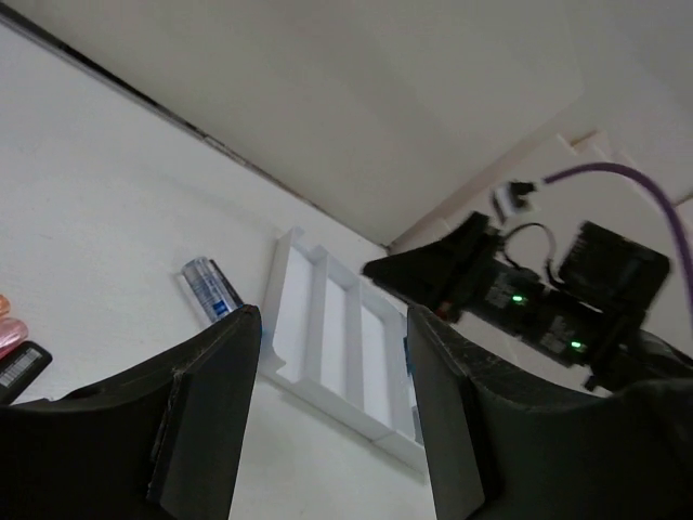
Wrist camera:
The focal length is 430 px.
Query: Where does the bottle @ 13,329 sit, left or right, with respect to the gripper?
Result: left
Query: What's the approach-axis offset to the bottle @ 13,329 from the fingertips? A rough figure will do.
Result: 3 in
